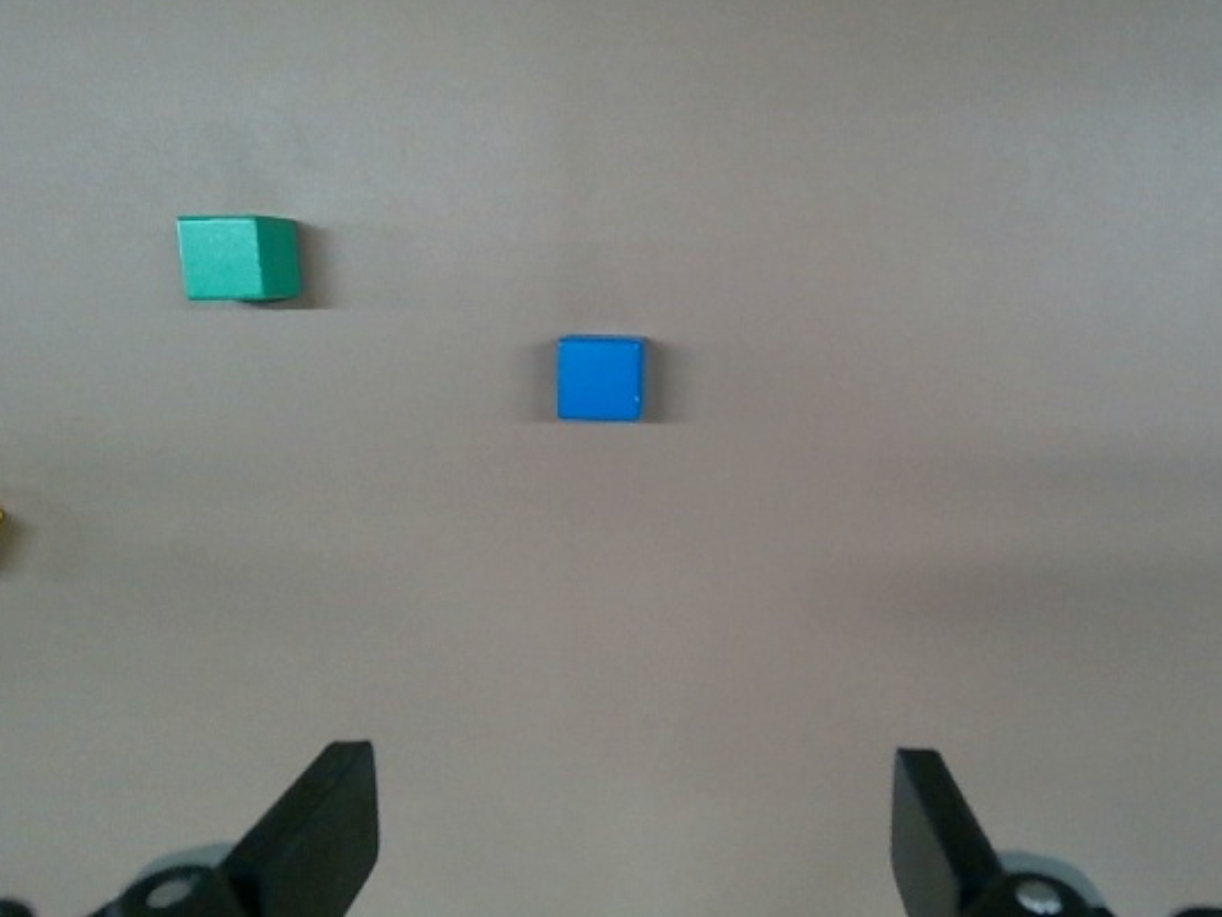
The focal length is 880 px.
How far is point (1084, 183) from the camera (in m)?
0.555
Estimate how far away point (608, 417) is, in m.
0.548
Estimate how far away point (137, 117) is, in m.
0.555
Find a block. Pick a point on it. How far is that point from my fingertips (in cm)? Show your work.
Where the fingertips would meet: at (644, 768), depth ≈ 16.4 cm
Block: at (233, 255), depth ≈ 52.0 cm
Ahead = object depth - fingertip depth = 52.0 - 16.4 = 35.6 cm
Right of the fingertips ≈ -26.8 cm
Down from the fingertips ≈ -17.4 cm
Straight-line distance = sqrt(ahead^2 + right^2 + down^2) = sqrt(35.6^2 + (-26.8)^2 + (-17.4)^2) = 47.8 cm
